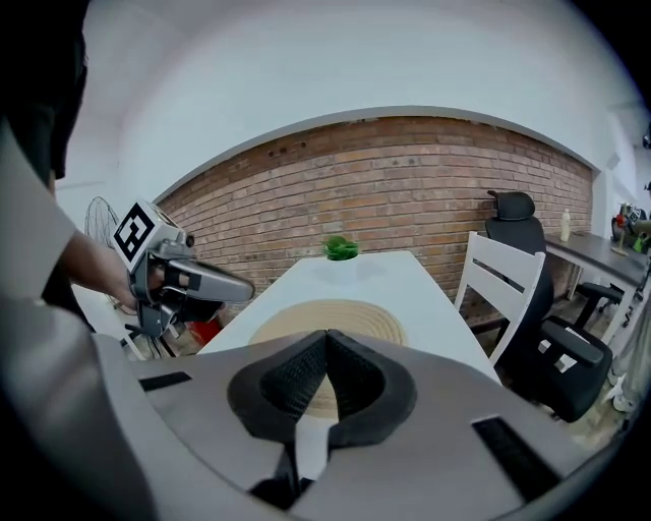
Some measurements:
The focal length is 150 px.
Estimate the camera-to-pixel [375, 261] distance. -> Approx. 69.2 centimeters.
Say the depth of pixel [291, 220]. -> Approx. 85.5 centimeters.
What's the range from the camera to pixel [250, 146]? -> Approx. 68.6 centimeters.
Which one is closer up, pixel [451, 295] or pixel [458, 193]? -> Pixel [458, 193].
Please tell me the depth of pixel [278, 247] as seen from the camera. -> Approx. 92.8 centimeters.
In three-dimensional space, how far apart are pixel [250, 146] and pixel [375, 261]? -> Approx. 90.1 centimeters.
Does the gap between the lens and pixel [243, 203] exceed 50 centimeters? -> Yes.
